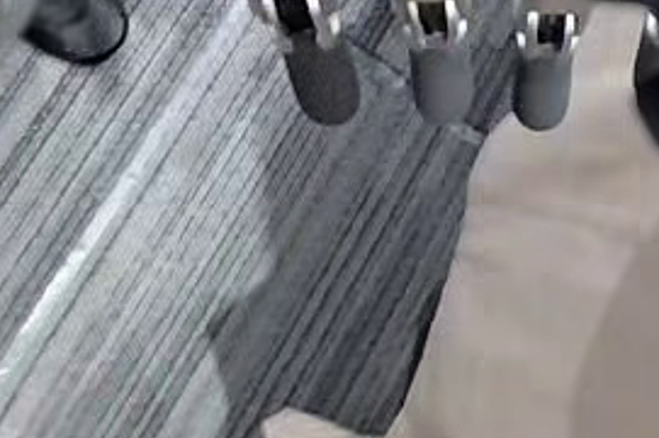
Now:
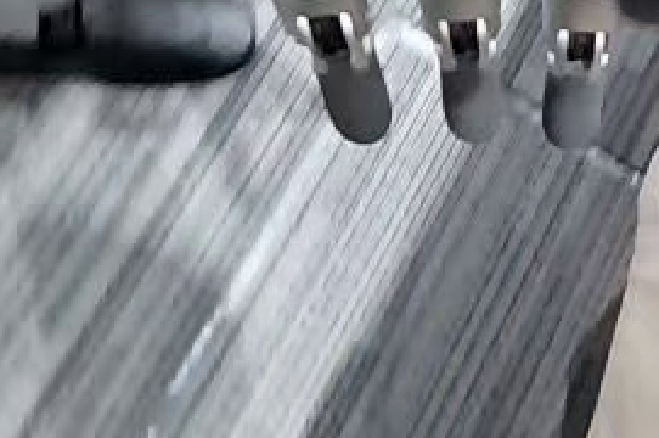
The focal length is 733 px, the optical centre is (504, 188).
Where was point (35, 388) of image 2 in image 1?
out of view
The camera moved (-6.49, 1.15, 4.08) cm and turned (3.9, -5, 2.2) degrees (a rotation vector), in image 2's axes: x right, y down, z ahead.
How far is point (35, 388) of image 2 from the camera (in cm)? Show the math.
In image 1: out of view, so can't triangulate
Estimated depth ≈ 50.9 cm
